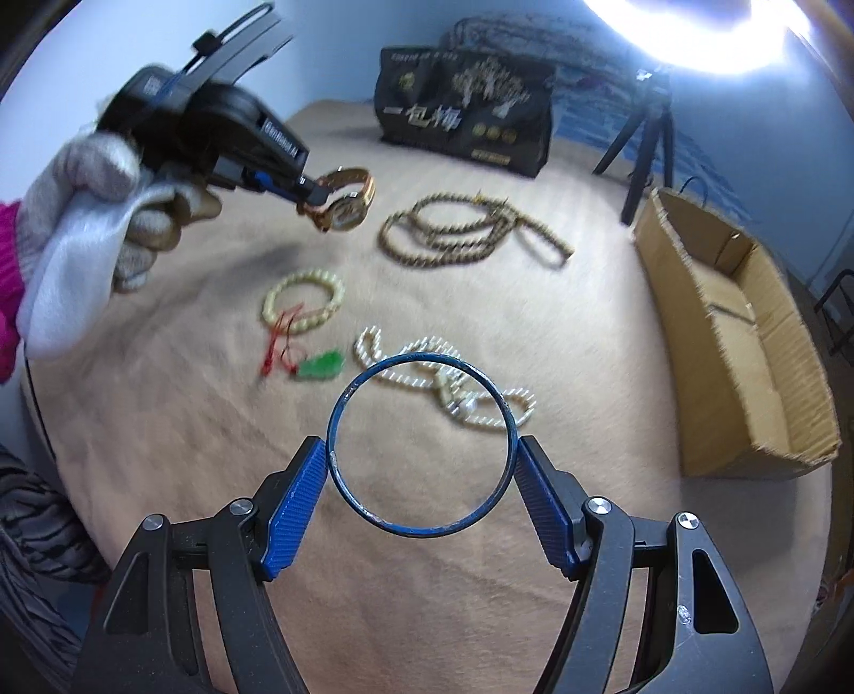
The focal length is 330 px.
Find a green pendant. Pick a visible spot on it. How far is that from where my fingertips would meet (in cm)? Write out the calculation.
Where the fingertips would meet: pixel (423, 445), depth ≈ 12.9 cm
Green pendant: pixel (321, 369), depth ≈ 19.3 cm
Forward = object depth - fingertip depth = 19.3 - 12.9 = 6.4 cm
Right of the fingertips ≈ -6.2 cm
Down from the fingertips ≈ -2.8 cm
Straight-line distance = √(forward² + right² + down²) = √(6.4² + (-6.2)² + (-2.8)²) = 9.3 cm
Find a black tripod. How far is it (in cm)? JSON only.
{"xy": [646, 144], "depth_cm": 24.2}
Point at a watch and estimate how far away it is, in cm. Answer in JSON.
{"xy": [347, 206], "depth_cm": 21.2}
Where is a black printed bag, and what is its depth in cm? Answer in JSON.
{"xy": [465, 118], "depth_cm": 31.6}
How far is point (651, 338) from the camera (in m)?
0.202
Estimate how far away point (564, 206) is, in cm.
29.7
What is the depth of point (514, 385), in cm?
18.5
